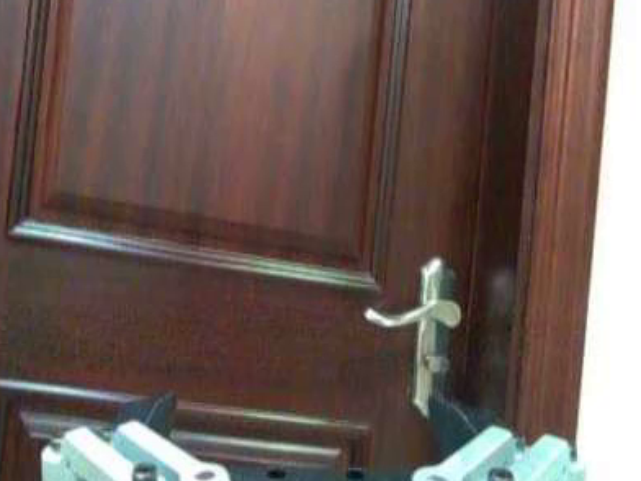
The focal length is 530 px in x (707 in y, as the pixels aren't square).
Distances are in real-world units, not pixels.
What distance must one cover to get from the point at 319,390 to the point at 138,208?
272 millimetres

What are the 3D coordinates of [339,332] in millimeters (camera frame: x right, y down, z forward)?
(21, 85, 656)

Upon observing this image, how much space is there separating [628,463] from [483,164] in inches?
12.03

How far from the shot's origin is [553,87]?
0.600 metres

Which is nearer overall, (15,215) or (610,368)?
(15,215)

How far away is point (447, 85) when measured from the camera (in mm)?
687

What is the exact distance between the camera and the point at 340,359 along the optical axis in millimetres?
657

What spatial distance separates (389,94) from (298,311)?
9.17 inches

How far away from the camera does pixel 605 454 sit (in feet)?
2.072

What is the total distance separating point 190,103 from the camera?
620 mm

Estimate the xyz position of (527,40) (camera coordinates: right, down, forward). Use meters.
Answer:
(0.238, -0.174, 0.633)

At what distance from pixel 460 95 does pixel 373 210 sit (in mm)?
158

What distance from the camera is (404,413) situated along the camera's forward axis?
2.216 ft

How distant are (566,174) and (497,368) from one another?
17.8cm

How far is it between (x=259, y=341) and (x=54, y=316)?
0.237 metres

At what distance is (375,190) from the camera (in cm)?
66.8

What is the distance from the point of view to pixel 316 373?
0.650 meters

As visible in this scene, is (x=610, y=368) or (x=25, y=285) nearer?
(x=25, y=285)

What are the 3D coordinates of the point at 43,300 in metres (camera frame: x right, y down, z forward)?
(-0.317, 0.051, 0.583)

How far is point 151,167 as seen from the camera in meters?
0.610
